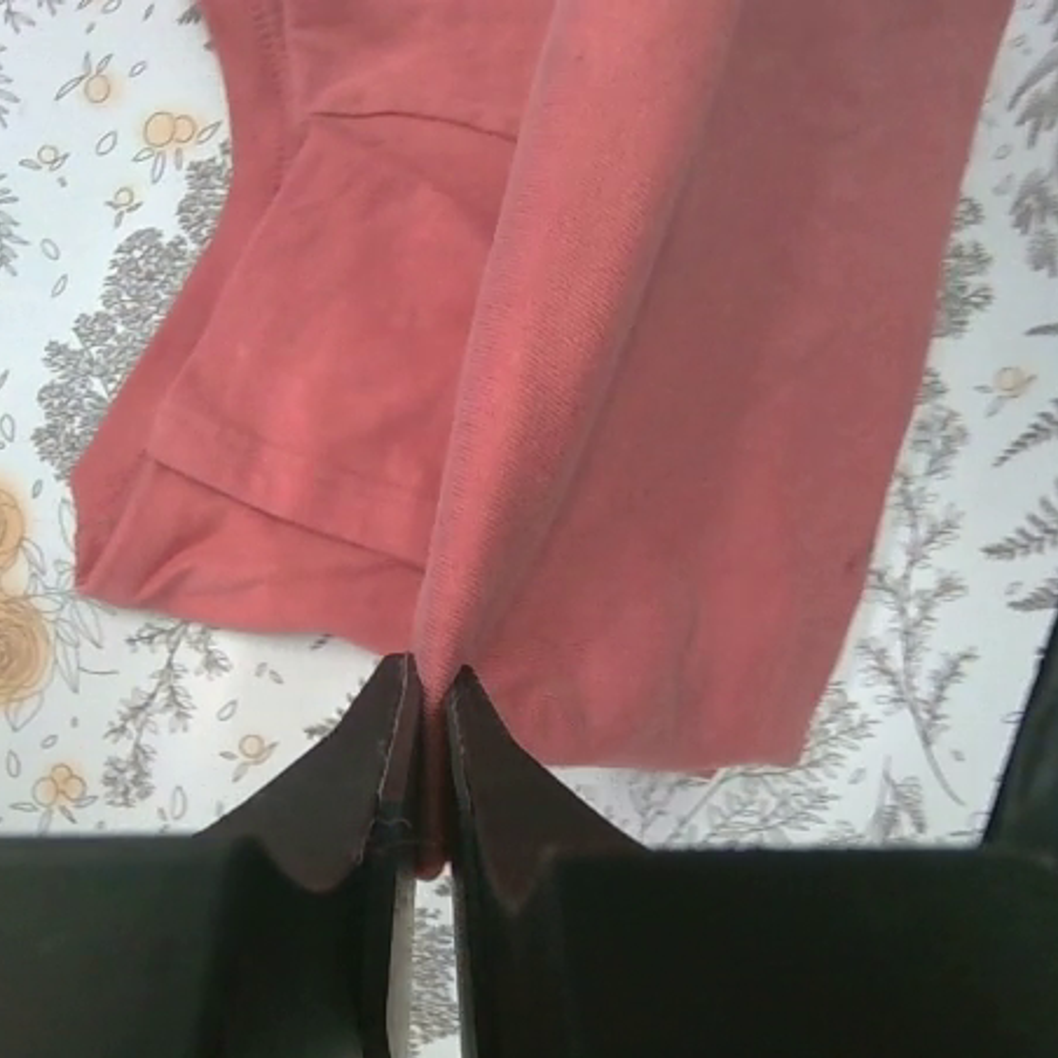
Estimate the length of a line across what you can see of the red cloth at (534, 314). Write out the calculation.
Real size ≈ 22.6 cm
Endpoints: (220, 228), (906, 417)
Apparent size = √((906 − 220)² + (417 − 228)²) = 712 px
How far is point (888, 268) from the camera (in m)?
0.275
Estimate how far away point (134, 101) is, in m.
0.293
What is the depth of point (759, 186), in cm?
25.8
